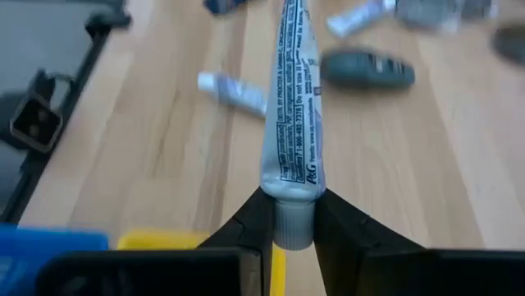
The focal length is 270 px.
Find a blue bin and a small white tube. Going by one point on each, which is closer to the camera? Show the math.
Blue bin: pixel (29, 246), depth ≈ 19.4 cm
Small white tube: pixel (235, 93), depth ≈ 28.8 cm
Comparison: 19.4 < 28.8
Closer: blue bin
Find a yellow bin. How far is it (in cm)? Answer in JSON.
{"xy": [139, 239], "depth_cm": 18.2}
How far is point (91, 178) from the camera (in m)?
0.260
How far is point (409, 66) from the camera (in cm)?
30.5
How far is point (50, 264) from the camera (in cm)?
3.5
